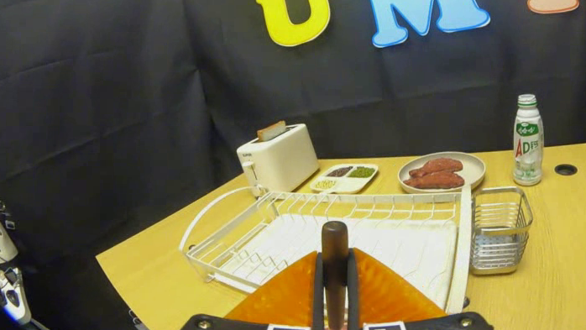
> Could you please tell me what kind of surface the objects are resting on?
A light wooden table
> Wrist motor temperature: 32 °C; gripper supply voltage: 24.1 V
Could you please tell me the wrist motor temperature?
The wrist motor temperature is 32 °C.
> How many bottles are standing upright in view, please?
One bottle
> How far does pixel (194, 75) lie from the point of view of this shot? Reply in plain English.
I'd say 119.0 cm.
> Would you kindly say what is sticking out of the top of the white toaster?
A slice of bread is sticking out of the toaster.
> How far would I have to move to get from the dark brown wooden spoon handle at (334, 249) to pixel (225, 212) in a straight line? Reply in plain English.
They're about 67.4 cm apart.
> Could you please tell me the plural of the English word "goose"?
Geese
